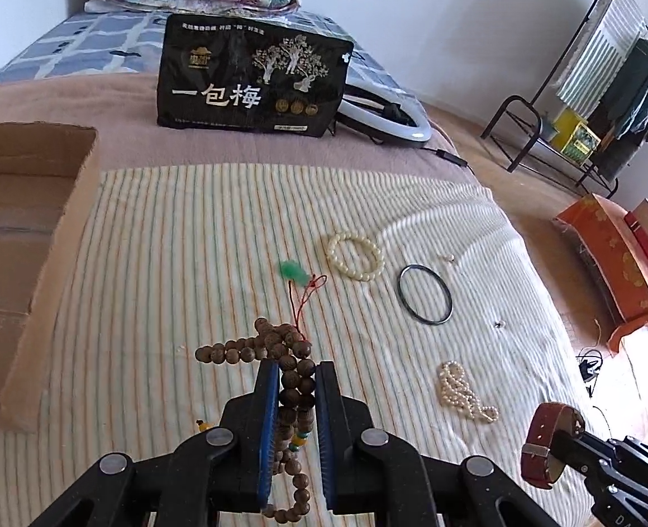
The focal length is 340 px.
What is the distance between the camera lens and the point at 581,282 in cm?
130.7

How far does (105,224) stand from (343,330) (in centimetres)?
23.0

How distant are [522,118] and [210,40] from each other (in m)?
2.15

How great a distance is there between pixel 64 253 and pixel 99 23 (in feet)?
2.91

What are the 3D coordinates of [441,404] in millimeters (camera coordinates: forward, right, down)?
(276, 107, 123)

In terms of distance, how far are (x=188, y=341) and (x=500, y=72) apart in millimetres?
2284

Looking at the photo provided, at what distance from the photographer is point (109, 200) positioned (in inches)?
11.00

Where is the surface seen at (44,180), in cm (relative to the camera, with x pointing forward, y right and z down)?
(25.3, -27.4, -8.9)

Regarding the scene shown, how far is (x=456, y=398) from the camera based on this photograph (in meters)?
0.28

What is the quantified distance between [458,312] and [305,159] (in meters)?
0.26

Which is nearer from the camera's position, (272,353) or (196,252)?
(272,353)

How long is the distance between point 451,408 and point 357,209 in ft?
0.77

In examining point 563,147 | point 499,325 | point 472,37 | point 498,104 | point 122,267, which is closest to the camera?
point 122,267

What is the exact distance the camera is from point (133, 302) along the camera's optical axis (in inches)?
9.07

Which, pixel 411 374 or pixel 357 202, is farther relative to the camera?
pixel 357 202

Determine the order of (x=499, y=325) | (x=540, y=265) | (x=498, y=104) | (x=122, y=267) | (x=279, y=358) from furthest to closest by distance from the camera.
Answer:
(x=498, y=104)
(x=540, y=265)
(x=499, y=325)
(x=122, y=267)
(x=279, y=358)

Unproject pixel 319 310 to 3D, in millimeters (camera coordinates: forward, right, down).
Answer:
(288, -3, 39)

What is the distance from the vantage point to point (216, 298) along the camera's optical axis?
260 mm

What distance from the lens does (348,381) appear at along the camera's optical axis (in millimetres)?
258

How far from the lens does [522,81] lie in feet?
5.75

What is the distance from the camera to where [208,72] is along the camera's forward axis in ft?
1.14

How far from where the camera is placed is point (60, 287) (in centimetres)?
19.6

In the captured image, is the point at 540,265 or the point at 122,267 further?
the point at 540,265
